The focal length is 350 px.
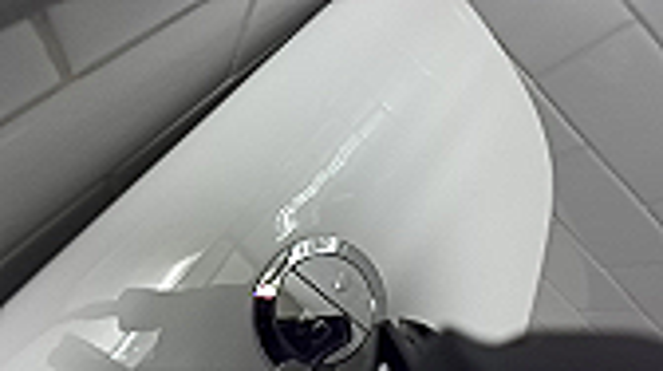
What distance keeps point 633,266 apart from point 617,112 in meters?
0.184

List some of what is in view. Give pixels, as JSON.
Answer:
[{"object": "flush button", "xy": [321, 297]}]

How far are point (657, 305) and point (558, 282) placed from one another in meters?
0.091

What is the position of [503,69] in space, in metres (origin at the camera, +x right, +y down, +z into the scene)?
(0.124, -0.089, 0.249)

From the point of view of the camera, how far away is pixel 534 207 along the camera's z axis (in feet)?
0.717

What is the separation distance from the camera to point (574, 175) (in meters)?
0.335

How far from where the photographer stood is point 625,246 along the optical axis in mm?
352

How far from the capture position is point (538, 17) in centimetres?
27.2

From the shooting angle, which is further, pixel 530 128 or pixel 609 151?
pixel 609 151

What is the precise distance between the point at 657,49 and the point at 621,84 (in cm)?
3.0

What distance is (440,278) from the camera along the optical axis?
0.582 ft

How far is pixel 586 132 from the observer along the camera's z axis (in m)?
0.303

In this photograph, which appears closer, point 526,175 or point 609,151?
point 526,175

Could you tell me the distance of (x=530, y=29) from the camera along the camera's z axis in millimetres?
280

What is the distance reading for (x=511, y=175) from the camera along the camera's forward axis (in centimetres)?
21.7

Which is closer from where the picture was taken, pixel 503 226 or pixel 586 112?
pixel 503 226

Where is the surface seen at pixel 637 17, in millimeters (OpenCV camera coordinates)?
(210, -120, 238)

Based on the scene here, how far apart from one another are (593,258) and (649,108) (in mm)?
188
